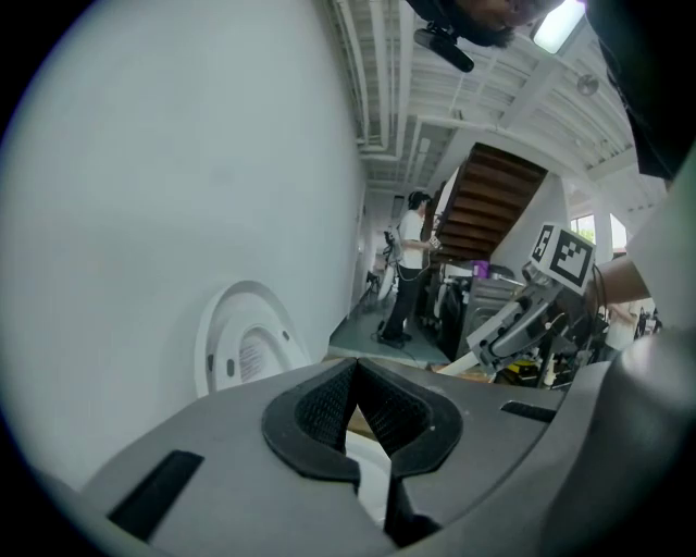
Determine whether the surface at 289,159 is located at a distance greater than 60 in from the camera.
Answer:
nope
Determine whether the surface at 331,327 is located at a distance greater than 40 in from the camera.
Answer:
yep
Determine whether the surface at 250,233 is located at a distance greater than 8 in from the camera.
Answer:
yep
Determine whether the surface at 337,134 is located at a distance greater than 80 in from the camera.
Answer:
nope
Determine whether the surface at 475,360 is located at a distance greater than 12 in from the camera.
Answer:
nope
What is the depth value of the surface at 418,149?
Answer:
about 1.634 m
